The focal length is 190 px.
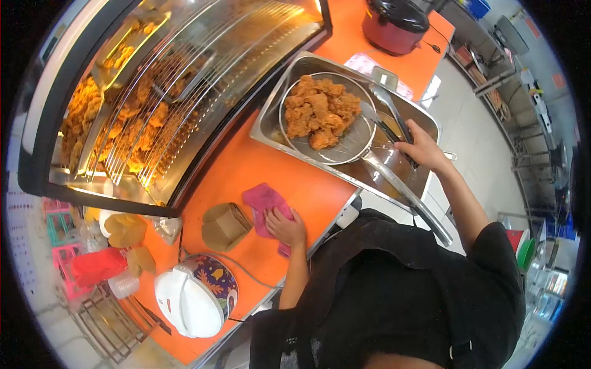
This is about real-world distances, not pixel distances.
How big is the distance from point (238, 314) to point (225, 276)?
0.245 m

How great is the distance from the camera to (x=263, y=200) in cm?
60.8

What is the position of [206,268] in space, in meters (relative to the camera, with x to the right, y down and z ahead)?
(-0.282, 0.250, 0.517)

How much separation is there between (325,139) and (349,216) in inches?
10.22

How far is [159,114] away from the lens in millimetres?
434

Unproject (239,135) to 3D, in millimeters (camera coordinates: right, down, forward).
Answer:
(-206, -200, 661)

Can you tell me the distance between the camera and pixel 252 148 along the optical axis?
26.01 inches

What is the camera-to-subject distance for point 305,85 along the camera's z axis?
0.485 metres

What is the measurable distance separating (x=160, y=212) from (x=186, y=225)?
0.117m

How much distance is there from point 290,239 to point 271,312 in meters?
0.249

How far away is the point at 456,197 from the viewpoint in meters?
0.266

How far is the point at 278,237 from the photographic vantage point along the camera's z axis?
1.934ft

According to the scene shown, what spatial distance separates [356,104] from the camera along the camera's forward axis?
52.3 centimetres

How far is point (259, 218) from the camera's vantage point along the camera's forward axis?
0.617m

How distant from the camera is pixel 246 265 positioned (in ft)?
2.050

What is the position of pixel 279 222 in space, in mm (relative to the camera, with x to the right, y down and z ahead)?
(-48, 100, 572)

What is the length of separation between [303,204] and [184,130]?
1.631ft
